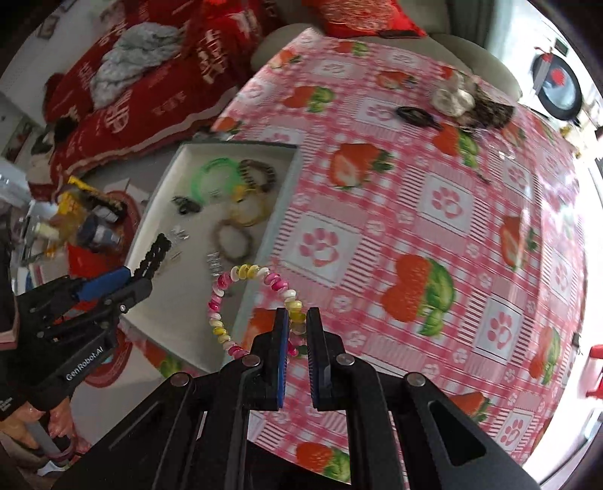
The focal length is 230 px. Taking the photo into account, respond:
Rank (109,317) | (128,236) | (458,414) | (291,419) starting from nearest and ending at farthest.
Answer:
1. (458,414)
2. (109,317)
3. (291,419)
4. (128,236)

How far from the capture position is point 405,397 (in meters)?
0.06

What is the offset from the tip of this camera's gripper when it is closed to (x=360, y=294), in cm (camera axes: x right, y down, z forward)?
(6.9, 0.3, 11.0)

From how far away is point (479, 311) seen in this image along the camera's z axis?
0.662ft

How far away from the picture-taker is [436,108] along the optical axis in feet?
0.91

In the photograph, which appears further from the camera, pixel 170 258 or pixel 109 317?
pixel 170 258

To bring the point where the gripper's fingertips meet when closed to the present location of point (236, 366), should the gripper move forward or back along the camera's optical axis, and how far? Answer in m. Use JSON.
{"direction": "back", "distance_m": 0.059}

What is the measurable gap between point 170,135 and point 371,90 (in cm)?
114.8

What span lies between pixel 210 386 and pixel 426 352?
229 mm

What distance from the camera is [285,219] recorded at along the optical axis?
0.918ft

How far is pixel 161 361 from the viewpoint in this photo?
26.3 cm

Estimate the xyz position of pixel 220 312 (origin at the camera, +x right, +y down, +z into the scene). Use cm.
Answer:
(-8.8, 6.5, 26.0)

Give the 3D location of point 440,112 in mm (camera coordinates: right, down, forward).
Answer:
(245, -245, 277)

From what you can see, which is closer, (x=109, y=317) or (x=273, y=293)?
(x=109, y=317)

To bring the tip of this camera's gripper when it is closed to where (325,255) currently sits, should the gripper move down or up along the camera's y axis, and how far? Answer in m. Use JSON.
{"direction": "up", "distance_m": 0.038}

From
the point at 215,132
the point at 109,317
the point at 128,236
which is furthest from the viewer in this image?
the point at 128,236

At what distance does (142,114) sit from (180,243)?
1118mm

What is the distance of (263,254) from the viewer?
0.25 m

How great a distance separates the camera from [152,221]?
1.016 ft

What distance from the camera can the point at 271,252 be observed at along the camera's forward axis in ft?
0.89

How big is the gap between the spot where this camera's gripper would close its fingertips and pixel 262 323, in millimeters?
135

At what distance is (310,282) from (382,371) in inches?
4.98

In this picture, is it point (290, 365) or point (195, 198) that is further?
point (195, 198)

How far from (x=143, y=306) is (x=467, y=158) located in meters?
0.53

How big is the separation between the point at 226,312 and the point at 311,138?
0.26 metres

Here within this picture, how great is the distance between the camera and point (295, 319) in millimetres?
123

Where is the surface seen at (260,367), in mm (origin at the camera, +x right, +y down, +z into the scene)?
(-12, 38, 73)
